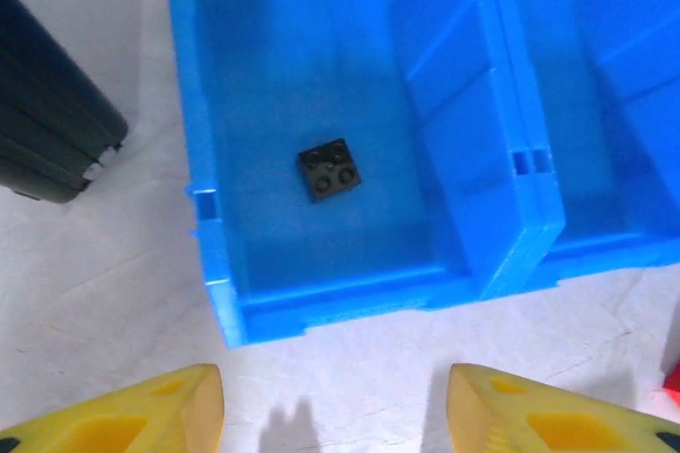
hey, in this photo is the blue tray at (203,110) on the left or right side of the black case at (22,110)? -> Right.
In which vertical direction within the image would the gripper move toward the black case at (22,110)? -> Up.
